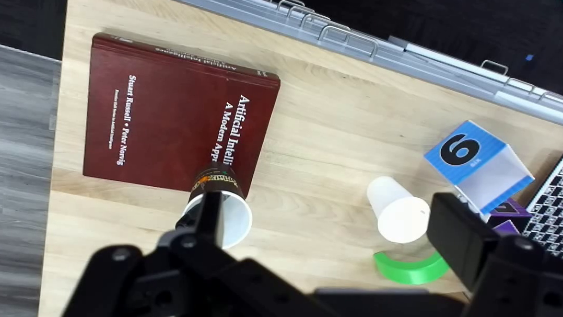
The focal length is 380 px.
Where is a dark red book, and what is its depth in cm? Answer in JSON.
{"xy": [182, 104], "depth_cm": 51.4}
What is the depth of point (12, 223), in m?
1.590
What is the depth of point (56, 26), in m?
1.252
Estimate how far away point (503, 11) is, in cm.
137.7
